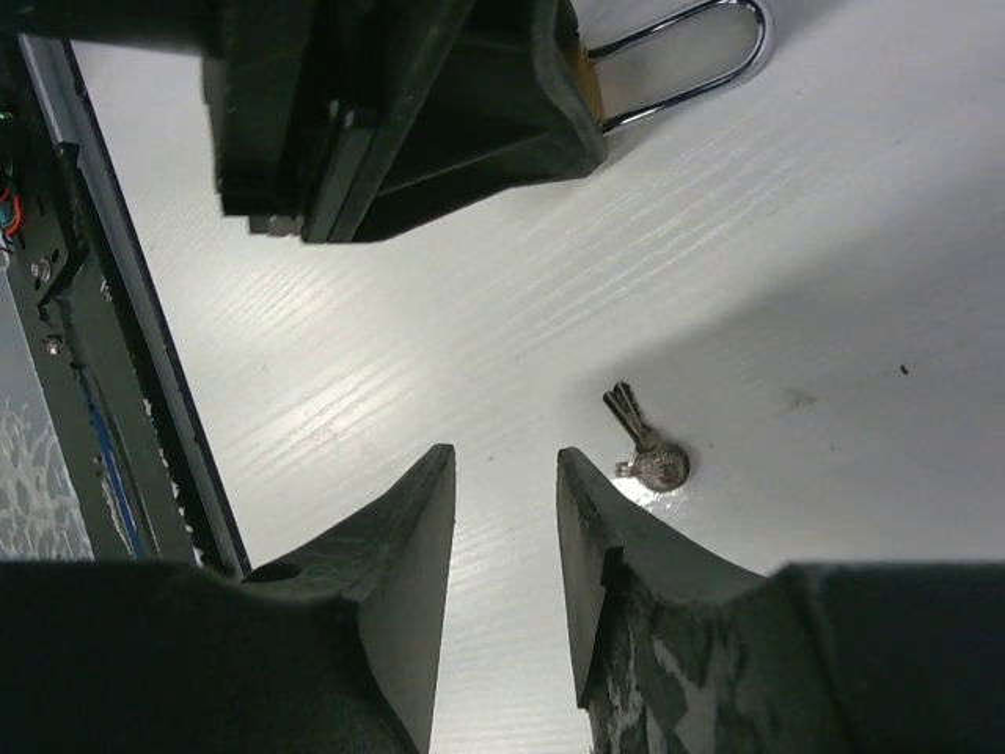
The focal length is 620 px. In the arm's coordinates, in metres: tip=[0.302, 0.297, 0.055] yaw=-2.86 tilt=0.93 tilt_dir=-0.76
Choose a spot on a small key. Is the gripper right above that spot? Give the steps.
Small key: at (661, 464)
Where the gripper would land: (594, 430)
Offset right in the image ~ 0.022 m
Offset up in the image ~ -0.006 m
Image right, in the arm's axes = (cos(yaw), sin(yaw)) = (cos(-2.86), sin(-2.86)) = (-0.961, -0.278)
Image up, in the arm's axes = (-sin(yaw), cos(yaw)) = (0.278, -0.961)
Move = offset right * image right + offset up * image up = 0.022 * (-0.961, -0.278) + (-0.006) * (0.278, -0.961) = (-0.023, 0.000) m
Target = tip + move = (0.302, 0.297) + (-0.023, 0.000) = (0.279, 0.297) m
Distance to move = sqrt((-0.023)**2 + 0.000**2) = 0.023 m
Lined up (within 0.02 m)? 0.023 >= 0.02, so no
